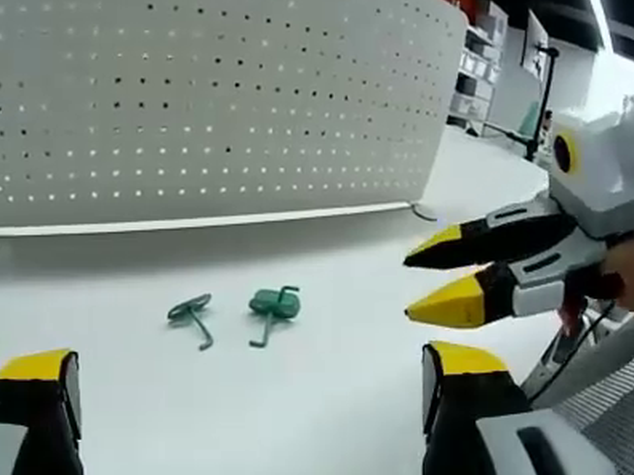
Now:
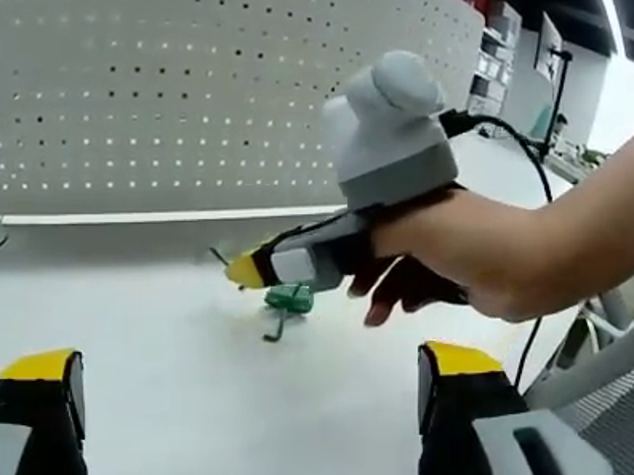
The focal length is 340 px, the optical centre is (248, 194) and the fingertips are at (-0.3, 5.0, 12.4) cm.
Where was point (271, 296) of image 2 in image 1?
[255, 302]
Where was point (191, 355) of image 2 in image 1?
[181, 362]
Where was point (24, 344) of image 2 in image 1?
[17, 349]
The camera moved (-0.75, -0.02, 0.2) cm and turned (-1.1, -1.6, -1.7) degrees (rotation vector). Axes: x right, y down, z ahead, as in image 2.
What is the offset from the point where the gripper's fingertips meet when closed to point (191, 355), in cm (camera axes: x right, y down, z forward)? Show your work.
Match in image 1: (181, 362)
Lens distortion: too large to triangulate
Depth by eye ≈ 24.4 cm
Right of the camera ≈ -4.5 cm
Down from the camera ≈ 12.8 cm
From the fingertips = (right, down, depth) − fingertips = (-4.5, 12.8, 24.4) − (-0.3, 5.0, 12.4) = (-4.2, 7.8, 12.0) cm
If I closed now, would that point be between the fingertips? no
